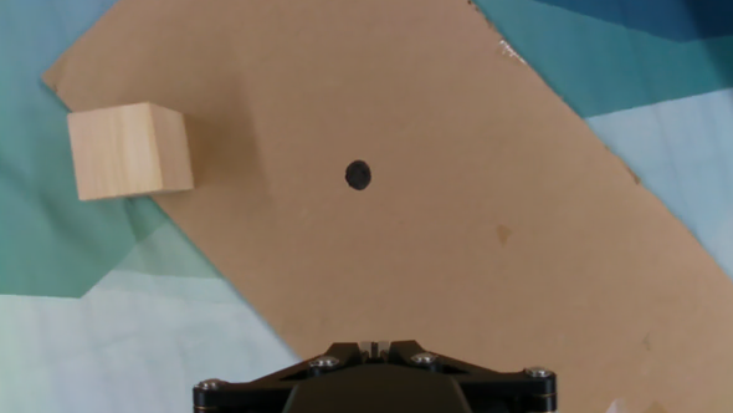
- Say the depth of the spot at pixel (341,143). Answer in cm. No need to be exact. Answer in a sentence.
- The picture puts the spot at pixel (341,143) at a depth of 44cm.
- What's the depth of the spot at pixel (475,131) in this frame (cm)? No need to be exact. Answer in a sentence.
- Relative to the camera, the spot at pixel (475,131) sits at a depth of 43cm.
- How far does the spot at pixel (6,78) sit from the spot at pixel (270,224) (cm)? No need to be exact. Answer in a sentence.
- The Euclidean distance from the spot at pixel (270,224) to the spot at pixel (6,78) measures 24cm.
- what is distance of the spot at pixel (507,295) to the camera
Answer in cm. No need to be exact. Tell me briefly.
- The depth at the spot at pixel (507,295) is 43cm.
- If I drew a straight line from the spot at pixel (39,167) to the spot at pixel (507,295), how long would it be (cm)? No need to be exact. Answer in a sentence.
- As the crow flies, the spot at pixel (39,167) to the spot at pixel (507,295) is 38cm.
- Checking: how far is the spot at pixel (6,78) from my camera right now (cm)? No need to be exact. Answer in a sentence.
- The distance between the lens and the spot at pixel (6,78) is 45cm.
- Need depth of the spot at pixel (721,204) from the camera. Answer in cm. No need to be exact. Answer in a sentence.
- The camera sees the spot at pixel (721,204) at a depth of 43cm.
